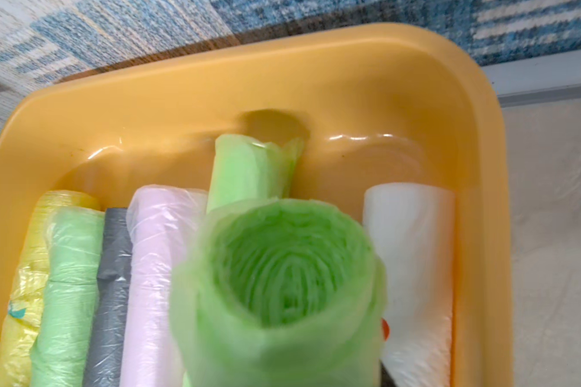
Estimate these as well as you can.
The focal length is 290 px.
Query: Determine the vertical component, in the gripper camera image, of the white roll at (408, 211)'s offset from the gripper's pointing line. Use a full sentence.
Result: In the eye-in-hand camera, the up/down gap between the gripper's aim and the white roll at (408, 211) is 22 millimetres up.
Query: I need the distance from the fingertips to the green roll at (76, 224). Reply in plain English.
Result: Straight-line range from the fingertips to the green roll at (76, 224): 202 millimetres.
Query: How far is the white roll at (408, 211) laterally from where the fingertips are? Use a full sentence.
Result: The left/right gap between the gripper fingers and the white roll at (408, 211) measures 51 millimetres right.
Query: Check the distance from my fingertips to the pink roll at (166, 213). Use a full sentence.
Result: The distance from the fingertips to the pink roll at (166, 213) is 126 millimetres.
